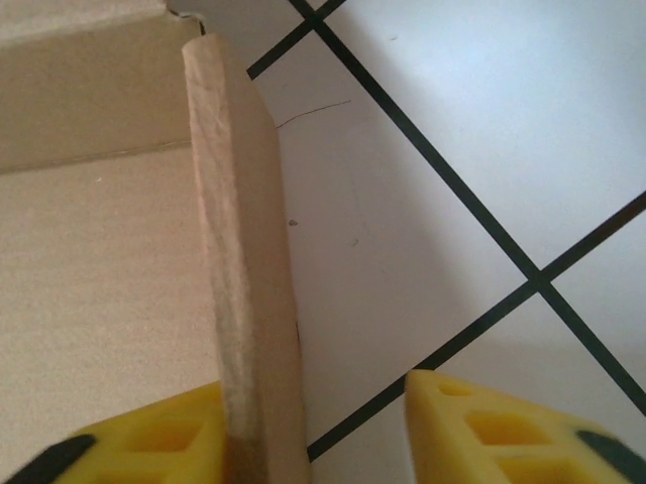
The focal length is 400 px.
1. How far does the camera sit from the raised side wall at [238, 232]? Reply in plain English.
About 6.5 cm.
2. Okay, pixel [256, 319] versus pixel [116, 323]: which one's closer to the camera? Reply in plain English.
Pixel [256, 319], I think.
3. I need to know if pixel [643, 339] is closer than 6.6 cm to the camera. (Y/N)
N.
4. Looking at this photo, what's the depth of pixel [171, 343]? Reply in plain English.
That's 12.0 cm.
